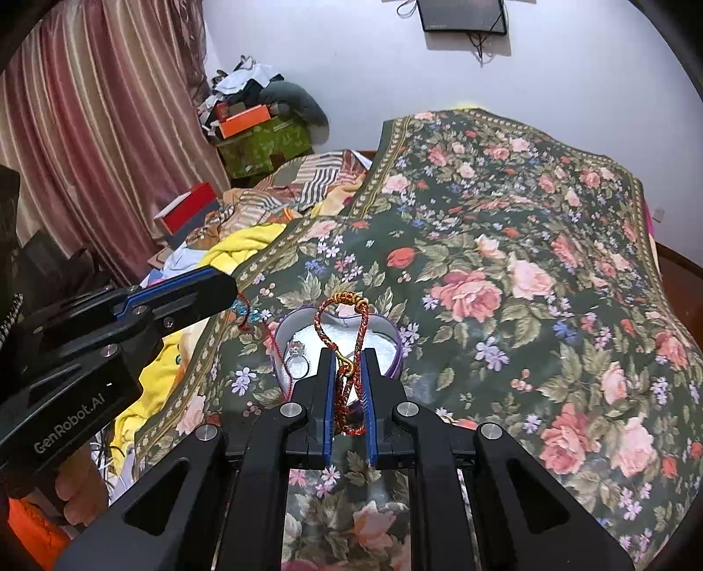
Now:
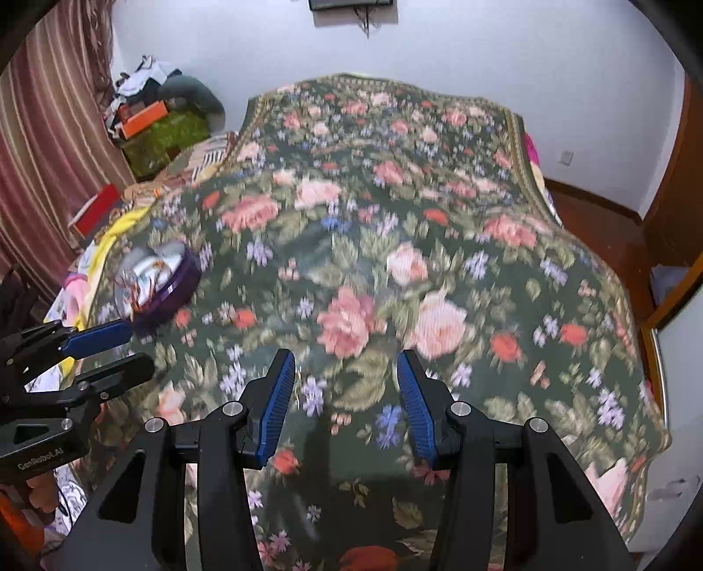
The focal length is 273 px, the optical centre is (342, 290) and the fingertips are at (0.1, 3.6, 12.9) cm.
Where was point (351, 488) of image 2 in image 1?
out of view
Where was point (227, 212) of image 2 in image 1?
[436, 284]
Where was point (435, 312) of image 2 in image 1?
[635, 436]
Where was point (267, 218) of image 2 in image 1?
[493, 308]
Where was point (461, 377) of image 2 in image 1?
[644, 492]
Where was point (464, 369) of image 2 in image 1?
[647, 486]
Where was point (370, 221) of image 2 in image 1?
[590, 331]
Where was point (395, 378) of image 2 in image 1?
[603, 495]
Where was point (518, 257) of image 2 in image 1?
[681, 380]
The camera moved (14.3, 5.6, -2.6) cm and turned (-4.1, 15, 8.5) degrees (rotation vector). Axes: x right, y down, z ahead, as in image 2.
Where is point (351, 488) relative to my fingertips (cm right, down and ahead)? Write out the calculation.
In image 1: out of view, so can't triangulate
Depth ≈ 11.5 cm
Right of the camera ≈ 0.5 cm
Down from the camera ≈ 10.4 cm
From the fingertips = (right, down, depth) − fingertips = (0.5, 10.4, 11.5) − (0.1, 3.6, 12.9) = (0.4, 6.8, -1.4) cm
If I closed now, would that point be between the fingertips? no
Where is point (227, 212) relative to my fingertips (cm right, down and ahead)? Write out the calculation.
In image 1: (436, 284)
Lens distortion: too large to triangulate
Depth ≈ 27.0 cm
Right of the camera ≈ -12.5 cm
Down from the camera ≈ -8.5 cm
From the fingertips = (right, down, depth) − fingertips = (-12.5, -8.5, 27.0) − (0.1, 3.6, 12.9) = (-12.6, -12.1, 14.1) cm
If I closed now, would that point be between the fingertips? no
